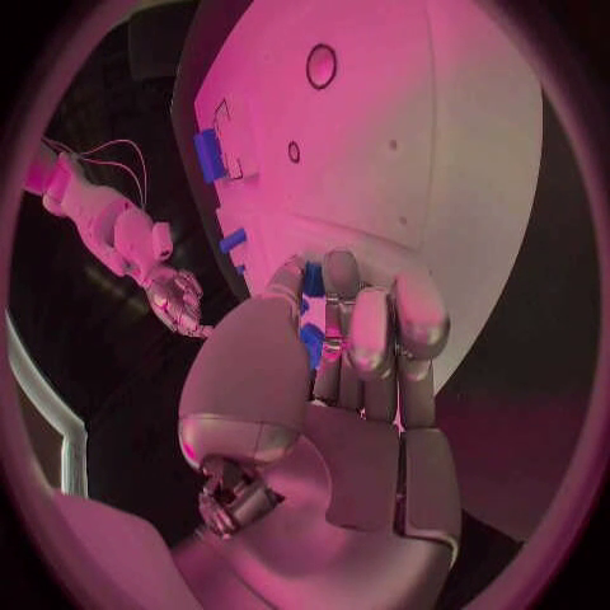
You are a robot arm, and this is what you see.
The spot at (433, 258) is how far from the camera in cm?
7.9
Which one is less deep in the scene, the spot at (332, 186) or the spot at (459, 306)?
spot at (459, 306)
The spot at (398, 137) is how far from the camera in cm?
6.1
